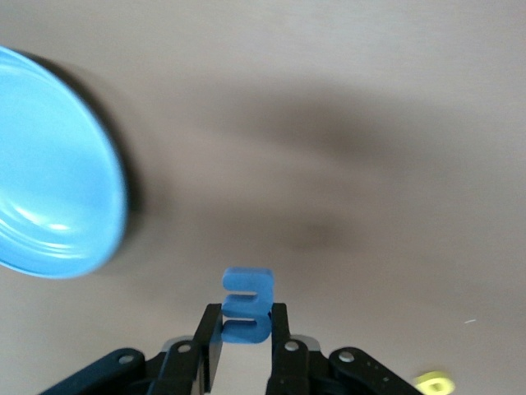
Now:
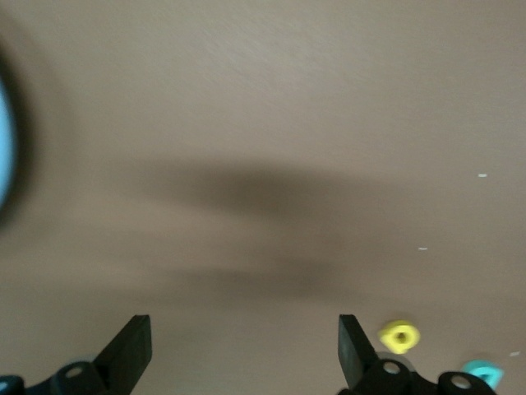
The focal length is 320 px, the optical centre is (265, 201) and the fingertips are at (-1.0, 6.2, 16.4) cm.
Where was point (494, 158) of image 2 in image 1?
out of view
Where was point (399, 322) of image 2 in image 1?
[436, 374]
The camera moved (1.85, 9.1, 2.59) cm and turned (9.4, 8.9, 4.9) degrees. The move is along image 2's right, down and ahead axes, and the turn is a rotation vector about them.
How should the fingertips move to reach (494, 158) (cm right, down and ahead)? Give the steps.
Same point in image 1: out of view, so can't triangulate
Depth ≈ 22.9 cm
Right of the camera ≈ 16.6 cm
Down from the camera ≈ -3.1 cm
From the fingertips = (right, down, depth) − fingertips = (16.6, -3.1, 22.9) − (-1.0, 6.2, 16.4) = (17.6, -9.3, 6.5) cm
Would closing now pinch that exact spot? no
